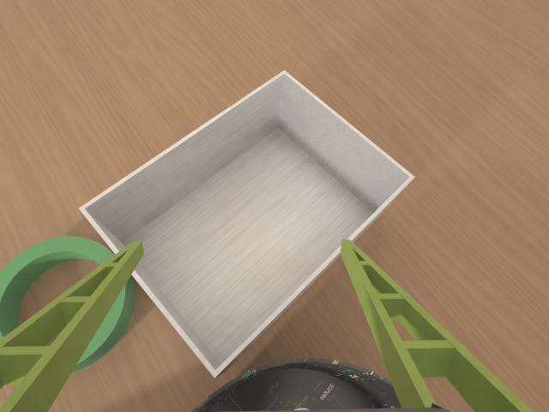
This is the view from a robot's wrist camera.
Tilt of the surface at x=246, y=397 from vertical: 90°
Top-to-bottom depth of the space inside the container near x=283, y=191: 7.4 cm
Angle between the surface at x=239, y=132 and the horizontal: 90°
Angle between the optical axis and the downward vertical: 25°
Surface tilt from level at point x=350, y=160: 90°
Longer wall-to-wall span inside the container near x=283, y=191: 18.8 cm
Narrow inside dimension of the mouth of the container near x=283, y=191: 13.5 cm
